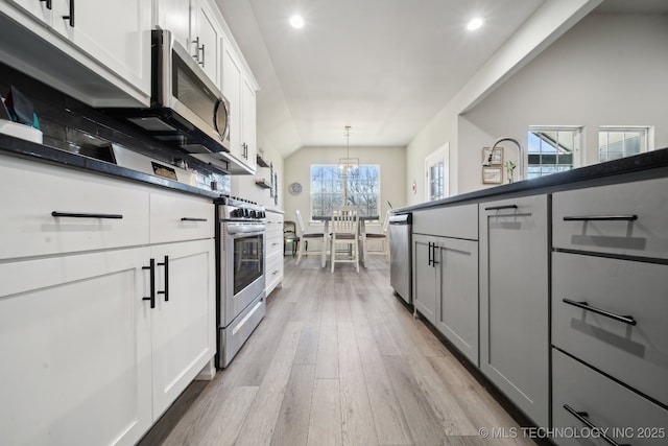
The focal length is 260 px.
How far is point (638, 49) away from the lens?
373cm

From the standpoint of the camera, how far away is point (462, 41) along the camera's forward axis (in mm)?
2945

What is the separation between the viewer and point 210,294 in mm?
1274

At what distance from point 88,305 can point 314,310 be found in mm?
1738

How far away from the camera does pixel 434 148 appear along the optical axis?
499 cm

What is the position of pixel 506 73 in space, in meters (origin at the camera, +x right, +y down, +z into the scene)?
(1.98, -1.71, 3.00)

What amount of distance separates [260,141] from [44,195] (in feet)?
14.1

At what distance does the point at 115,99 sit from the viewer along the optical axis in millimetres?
1221

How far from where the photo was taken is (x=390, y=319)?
2047mm

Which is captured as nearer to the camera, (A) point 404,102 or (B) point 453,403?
(B) point 453,403

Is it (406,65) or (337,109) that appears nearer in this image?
(406,65)

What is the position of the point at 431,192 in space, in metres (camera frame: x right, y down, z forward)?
(1.99, -0.62, 5.34)

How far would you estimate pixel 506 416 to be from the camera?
101cm

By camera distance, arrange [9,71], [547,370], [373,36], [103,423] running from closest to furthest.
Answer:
1. [103,423]
2. [547,370]
3. [9,71]
4. [373,36]

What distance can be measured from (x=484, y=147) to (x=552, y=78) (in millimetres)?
1412

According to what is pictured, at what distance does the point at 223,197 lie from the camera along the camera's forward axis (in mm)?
1368

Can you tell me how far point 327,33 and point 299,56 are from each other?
520 millimetres

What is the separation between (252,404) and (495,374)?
1.00m

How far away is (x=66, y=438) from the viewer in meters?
0.58

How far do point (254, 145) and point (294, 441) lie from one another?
258 cm

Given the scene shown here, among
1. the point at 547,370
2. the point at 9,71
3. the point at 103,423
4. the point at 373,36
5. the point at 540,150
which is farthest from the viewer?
the point at 540,150

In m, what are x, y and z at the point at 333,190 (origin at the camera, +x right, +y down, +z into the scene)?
(-0.01, -0.86, 6.93)

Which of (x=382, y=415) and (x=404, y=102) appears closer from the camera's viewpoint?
(x=382, y=415)
